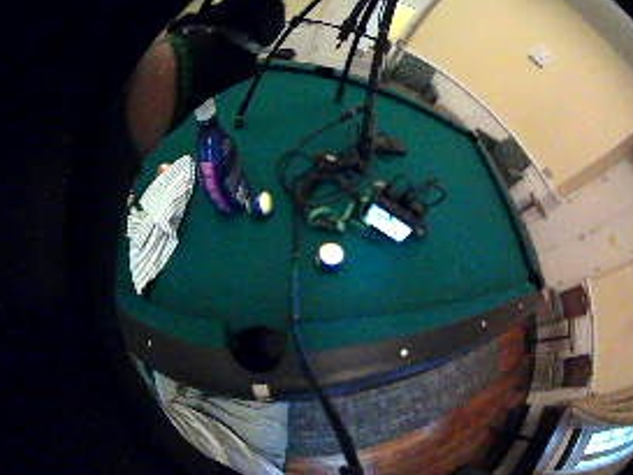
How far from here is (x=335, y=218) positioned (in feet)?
1.457

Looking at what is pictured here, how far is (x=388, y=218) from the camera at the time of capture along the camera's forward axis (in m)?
0.378

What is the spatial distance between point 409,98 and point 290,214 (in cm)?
98.4

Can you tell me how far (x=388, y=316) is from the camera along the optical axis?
1.090 ft

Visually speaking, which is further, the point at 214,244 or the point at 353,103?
the point at 353,103

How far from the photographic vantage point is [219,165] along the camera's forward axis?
0.974ft

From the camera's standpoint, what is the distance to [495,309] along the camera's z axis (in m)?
0.342

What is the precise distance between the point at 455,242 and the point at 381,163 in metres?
0.377

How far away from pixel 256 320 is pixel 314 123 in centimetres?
64.0

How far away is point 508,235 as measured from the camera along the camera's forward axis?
50.8cm

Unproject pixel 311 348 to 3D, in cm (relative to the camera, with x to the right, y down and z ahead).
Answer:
(-1.9, 20.4, 29.8)

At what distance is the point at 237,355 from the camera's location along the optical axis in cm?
31.1

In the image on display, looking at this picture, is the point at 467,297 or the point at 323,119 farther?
the point at 323,119

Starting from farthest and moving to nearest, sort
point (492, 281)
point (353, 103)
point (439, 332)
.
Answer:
point (353, 103) → point (492, 281) → point (439, 332)

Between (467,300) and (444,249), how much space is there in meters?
0.183

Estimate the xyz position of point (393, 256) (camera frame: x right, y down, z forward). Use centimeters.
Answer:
(19.5, 5.1, 42.7)

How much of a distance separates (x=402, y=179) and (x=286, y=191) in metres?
0.382

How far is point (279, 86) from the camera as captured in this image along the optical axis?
673 mm

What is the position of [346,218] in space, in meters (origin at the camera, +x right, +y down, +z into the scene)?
(0.076, -0.048, 0.448)

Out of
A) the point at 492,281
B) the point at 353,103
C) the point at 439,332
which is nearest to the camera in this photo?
the point at 439,332

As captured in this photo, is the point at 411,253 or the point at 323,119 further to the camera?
the point at 323,119

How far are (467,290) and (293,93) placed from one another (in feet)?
3.432

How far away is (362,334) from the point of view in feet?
1.027
